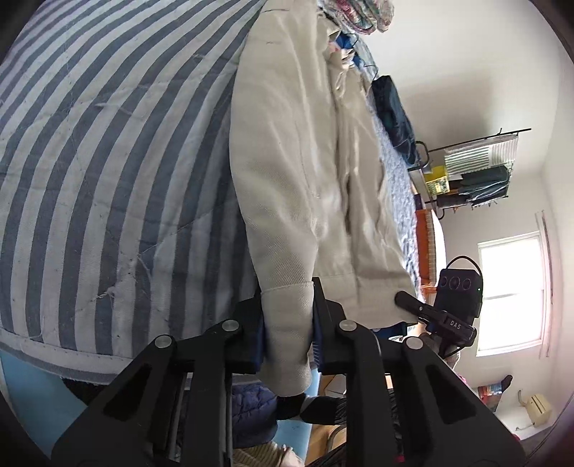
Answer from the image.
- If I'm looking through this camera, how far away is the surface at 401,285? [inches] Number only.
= 10.3
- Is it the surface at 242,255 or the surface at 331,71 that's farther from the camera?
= surface at 331,71
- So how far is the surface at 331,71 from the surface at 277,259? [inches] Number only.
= 13.1
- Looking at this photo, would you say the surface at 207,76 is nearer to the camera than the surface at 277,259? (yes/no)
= No
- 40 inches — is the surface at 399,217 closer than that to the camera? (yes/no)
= Yes
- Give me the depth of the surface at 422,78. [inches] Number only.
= 52.4
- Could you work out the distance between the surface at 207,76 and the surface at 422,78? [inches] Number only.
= 83.6
